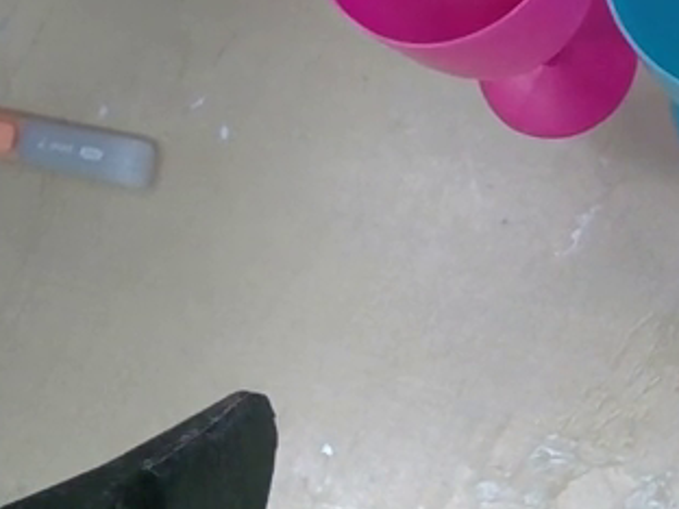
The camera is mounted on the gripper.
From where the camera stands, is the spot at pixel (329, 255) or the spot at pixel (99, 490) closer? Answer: The spot at pixel (99, 490).
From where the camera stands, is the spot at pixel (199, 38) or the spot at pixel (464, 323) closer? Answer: The spot at pixel (464, 323).
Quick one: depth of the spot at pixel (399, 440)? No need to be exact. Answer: 45 centimetres.
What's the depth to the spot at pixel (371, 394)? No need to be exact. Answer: 46 centimetres.
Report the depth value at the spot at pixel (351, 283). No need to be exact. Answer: 46 centimetres.
